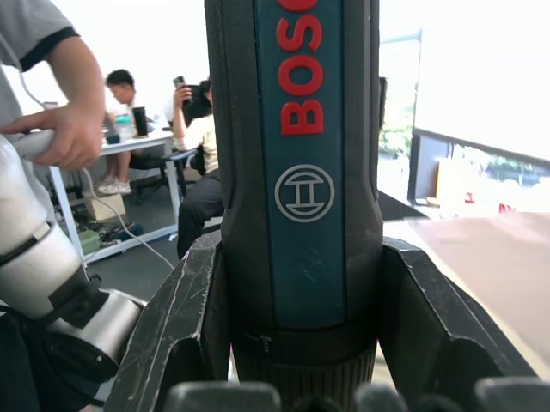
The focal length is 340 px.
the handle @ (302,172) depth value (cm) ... 7
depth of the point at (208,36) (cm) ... 7
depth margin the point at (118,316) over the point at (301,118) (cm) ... 22
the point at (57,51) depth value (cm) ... 57
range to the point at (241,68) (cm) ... 6
